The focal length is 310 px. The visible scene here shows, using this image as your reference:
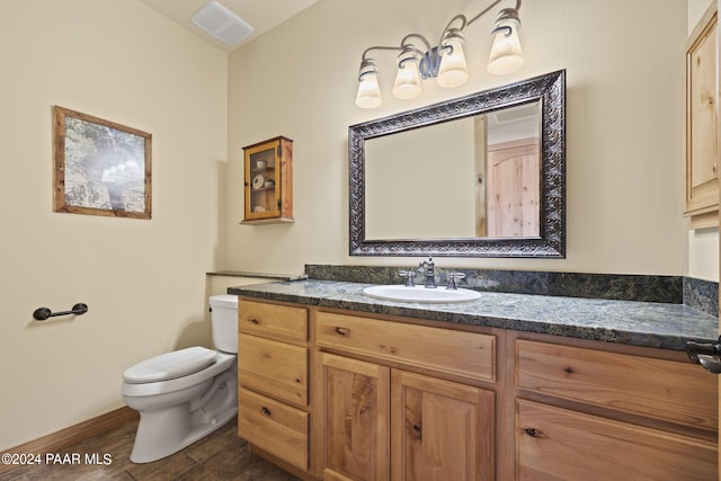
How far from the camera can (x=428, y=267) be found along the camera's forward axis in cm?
151

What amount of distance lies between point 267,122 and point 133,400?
6.35ft

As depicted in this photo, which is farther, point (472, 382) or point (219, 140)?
point (219, 140)

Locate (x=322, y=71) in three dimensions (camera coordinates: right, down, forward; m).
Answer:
(-0.25, -1.12, 2.06)

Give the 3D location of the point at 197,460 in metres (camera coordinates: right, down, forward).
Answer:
(-0.84, 1.13, 1.60)

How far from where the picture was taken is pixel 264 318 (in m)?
1.50

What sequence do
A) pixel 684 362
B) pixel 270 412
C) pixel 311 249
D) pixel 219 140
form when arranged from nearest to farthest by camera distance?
pixel 684 362 < pixel 270 412 < pixel 311 249 < pixel 219 140

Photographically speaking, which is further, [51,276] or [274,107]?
[274,107]

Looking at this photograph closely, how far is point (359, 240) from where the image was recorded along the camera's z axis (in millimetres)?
1866

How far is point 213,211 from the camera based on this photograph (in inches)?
101

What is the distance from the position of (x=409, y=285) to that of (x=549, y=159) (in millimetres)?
830

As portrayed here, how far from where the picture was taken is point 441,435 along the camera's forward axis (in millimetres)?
1035

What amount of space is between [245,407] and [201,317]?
1137mm

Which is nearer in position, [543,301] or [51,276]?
[543,301]

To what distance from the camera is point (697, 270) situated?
3.39 ft

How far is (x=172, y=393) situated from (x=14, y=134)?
1.56 m

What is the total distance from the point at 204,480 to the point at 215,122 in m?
2.42

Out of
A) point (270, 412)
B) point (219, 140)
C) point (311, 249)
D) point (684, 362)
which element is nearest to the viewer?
point (684, 362)

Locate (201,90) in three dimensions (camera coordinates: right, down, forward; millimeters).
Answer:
(-1264, -1188, 2477)

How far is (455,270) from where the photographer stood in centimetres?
154

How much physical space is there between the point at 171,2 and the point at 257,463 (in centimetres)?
287

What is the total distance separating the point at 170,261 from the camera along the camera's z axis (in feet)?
7.42

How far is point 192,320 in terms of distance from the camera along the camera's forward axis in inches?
94.3
